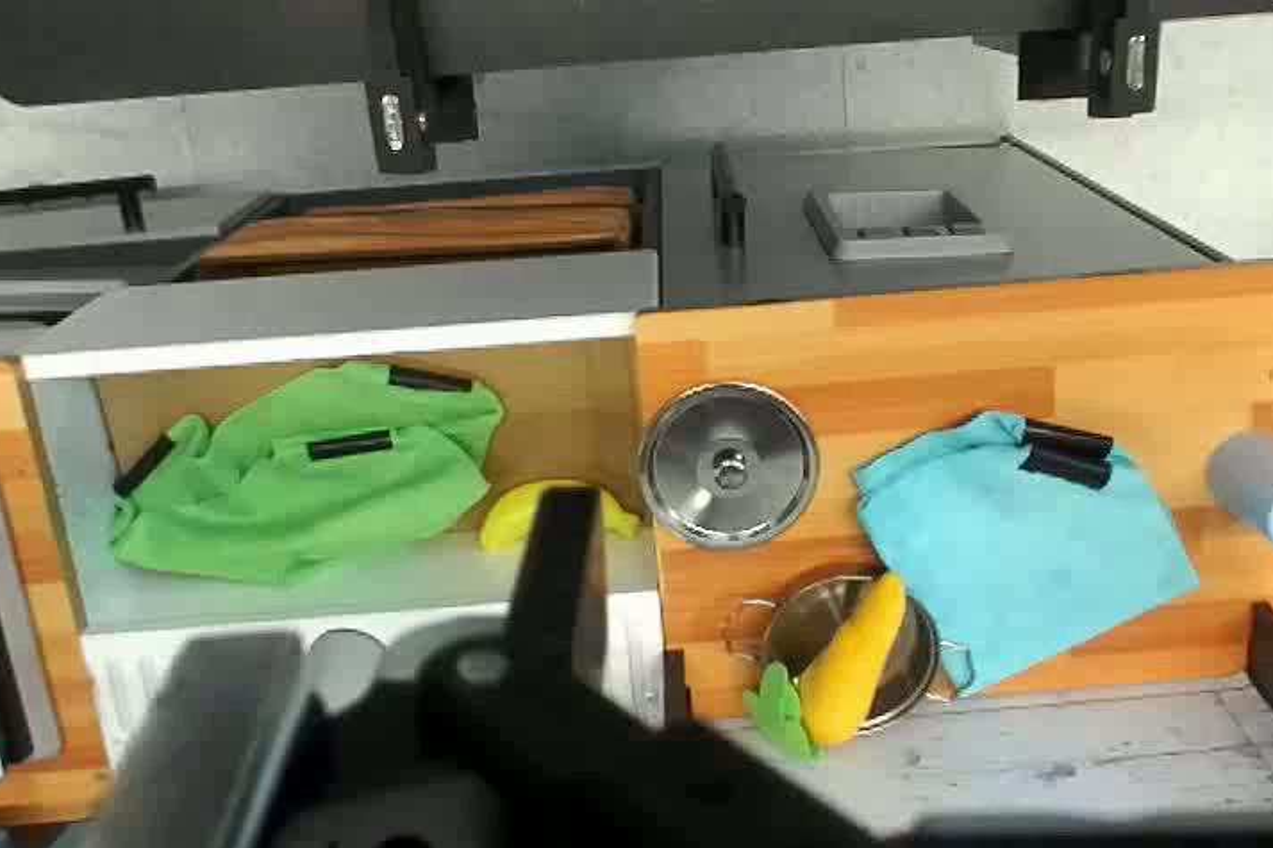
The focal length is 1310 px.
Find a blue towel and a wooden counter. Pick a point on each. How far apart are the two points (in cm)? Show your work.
Blue towel: pixel (1029, 545), depth ≈ 73.0 cm
Wooden counter: pixel (1173, 341), depth ≈ 72.0 cm
Gap across the image ≈ 13.7 cm
Depth gap = 73.0 − 72.0 = 1.0 cm
Distance = √(gap across the image² + depth gap²) = √(13.7² + 1.0²) = 13.7 cm
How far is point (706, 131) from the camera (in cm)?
125.8
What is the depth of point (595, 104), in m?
1.25
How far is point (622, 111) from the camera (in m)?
1.25
